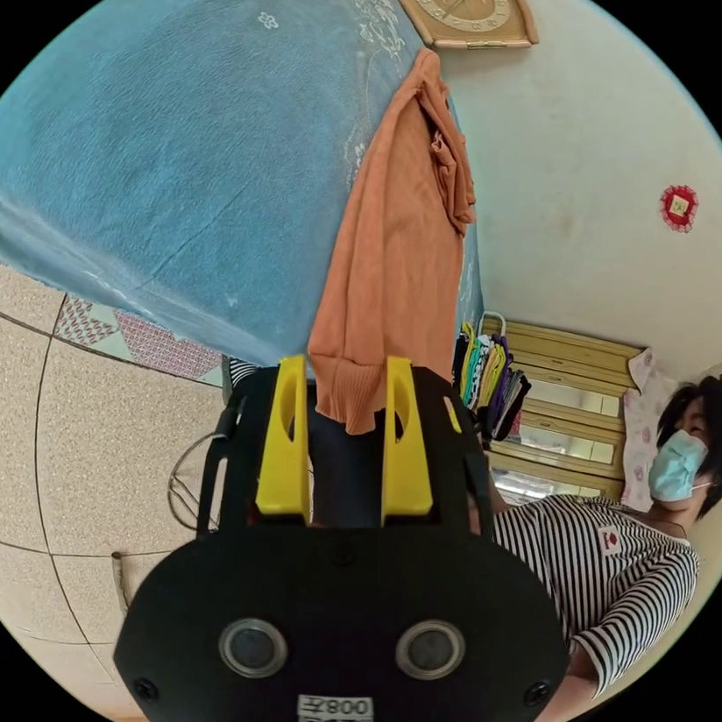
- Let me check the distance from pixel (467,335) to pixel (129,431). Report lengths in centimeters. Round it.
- About 142 cm apart.
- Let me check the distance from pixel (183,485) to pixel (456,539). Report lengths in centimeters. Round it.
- About 104 cm apart.
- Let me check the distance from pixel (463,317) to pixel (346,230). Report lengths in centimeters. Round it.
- About 108 cm apart.
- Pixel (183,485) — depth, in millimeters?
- Roughly 703 mm.
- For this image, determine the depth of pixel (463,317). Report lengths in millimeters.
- About 1158 mm from the camera.
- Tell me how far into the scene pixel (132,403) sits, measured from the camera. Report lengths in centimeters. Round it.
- Roughly 53 cm from the viewpoint.
